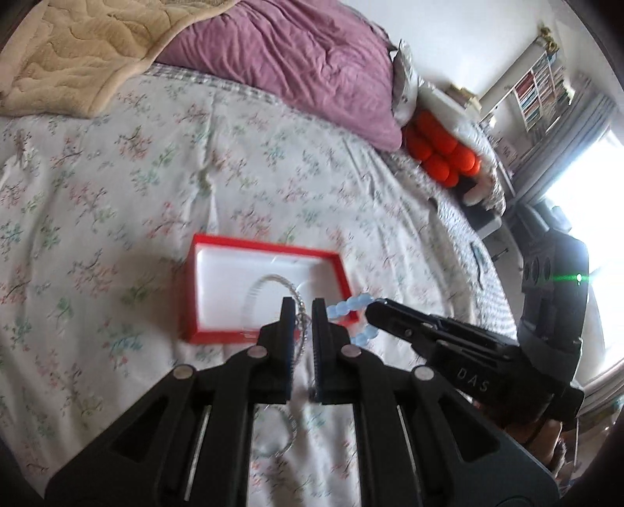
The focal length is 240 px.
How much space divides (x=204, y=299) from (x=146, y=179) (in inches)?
7.12

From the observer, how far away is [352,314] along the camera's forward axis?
0.265 meters

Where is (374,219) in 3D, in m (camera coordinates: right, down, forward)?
(0.153, -0.055, 0.484)

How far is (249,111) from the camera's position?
38.3 centimetres

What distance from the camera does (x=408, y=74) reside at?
69.1 centimetres

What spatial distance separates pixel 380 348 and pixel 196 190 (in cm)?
34.1

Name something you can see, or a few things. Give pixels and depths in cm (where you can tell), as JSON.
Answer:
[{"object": "red box", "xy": [265, 245], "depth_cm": 24.6}, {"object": "orange plush", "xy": [440, 152], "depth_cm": 81.0}, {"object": "blue beads", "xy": [343, 307]}, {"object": "silver bracelet", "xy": [269, 277]}]

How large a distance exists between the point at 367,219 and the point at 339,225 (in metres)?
0.090

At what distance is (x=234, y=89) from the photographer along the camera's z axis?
0.407 metres

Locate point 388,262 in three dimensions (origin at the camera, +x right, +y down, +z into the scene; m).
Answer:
(0.166, 0.031, 0.440)

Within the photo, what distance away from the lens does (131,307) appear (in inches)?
6.98

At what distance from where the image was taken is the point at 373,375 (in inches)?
2.51

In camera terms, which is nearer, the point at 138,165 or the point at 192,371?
the point at 192,371

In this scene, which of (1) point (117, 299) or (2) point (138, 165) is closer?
(1) point (117, 299)

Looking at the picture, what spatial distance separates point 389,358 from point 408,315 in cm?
21.8

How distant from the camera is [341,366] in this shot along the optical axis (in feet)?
0.237

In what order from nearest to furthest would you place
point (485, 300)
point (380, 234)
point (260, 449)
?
point (260, 449), point (380, 234), point (485, 300)

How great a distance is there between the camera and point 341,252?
377 mm
